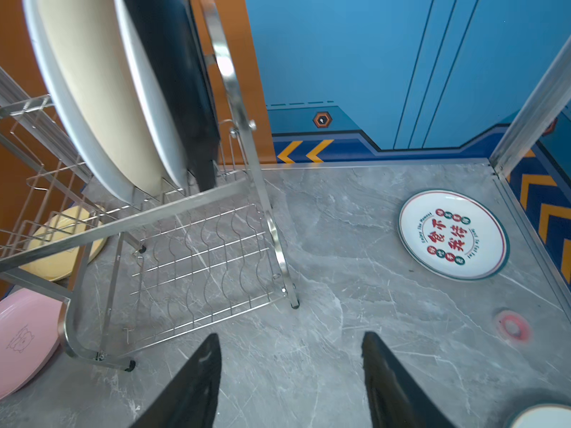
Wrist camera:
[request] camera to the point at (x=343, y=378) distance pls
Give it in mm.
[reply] around 388 millimeters
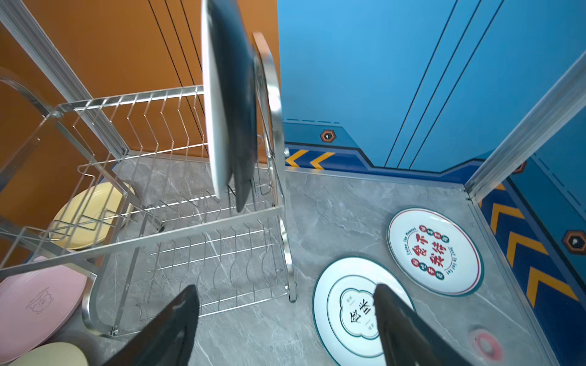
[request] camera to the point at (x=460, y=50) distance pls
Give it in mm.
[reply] around 409 millimeters
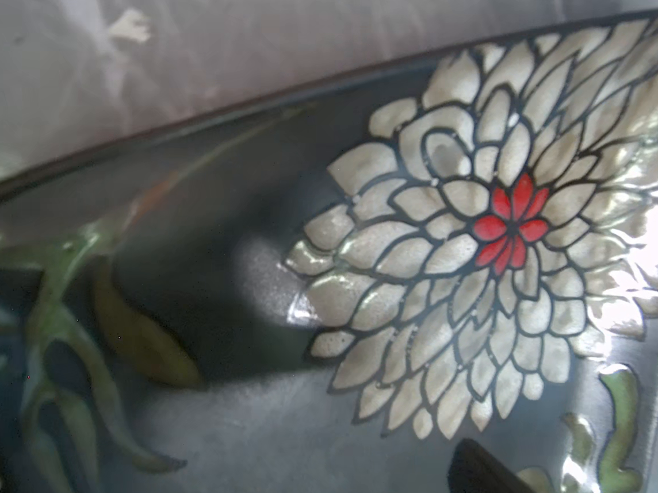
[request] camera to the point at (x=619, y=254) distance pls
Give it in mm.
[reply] around 146 millimeters
